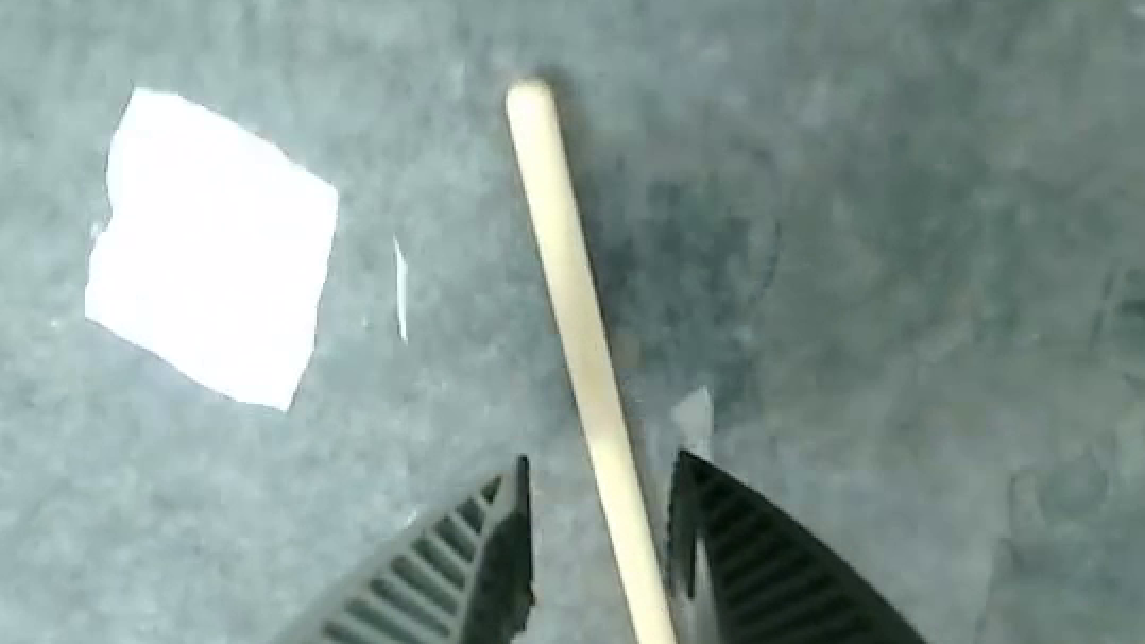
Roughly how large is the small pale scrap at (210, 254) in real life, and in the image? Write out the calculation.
Real size ≈ 3.6 cm
Edge pixels: (188, 375), (234, 124)
Size in pixels = sqrt((234 - 188)^2 + (375 - 124)^2) = 255 px
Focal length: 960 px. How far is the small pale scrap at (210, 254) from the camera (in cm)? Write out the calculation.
Distance = focal length * real size / size in pixels = 960 * 3.6 / 255 = 13.6 cm
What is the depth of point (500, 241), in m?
0.13
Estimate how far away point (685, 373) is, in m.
0.14
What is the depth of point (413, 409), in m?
0.14
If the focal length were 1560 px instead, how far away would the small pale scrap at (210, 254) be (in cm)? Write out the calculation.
Distance = focal length * real size / size in pixels = 1560 * 3.6 / 255 = 22.0 cm
